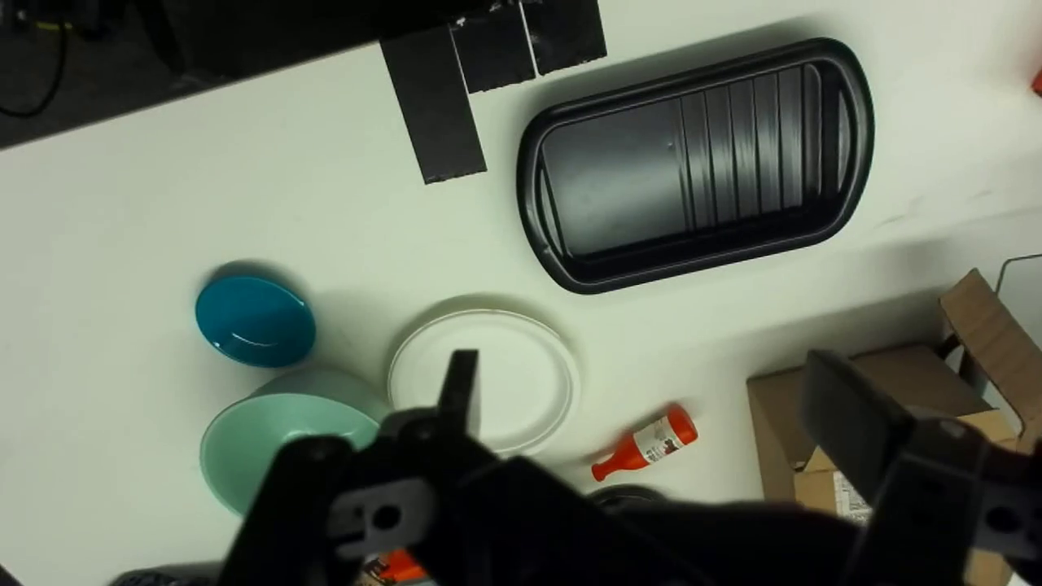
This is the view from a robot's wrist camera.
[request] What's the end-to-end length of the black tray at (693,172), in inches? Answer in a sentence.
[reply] In the real world, the longest dimension of the black tray at (693,172) is about 10.1 inches.
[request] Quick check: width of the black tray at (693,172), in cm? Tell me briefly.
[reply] The black tray at (693,172) is roughly 14.9 centimetres across.
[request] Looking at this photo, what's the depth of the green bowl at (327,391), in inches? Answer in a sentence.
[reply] From where the picture was taken, the green bowl at (327,391) is about 18.5 inches away.
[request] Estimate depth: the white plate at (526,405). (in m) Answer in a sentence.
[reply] From the lens, the white plate at (526,405) is about 0.568 metres away.
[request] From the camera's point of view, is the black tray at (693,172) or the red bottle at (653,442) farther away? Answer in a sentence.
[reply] Between the red bottle at (653,442) and the black tray at (693,172), the one lying at greater depth is the red bottle.
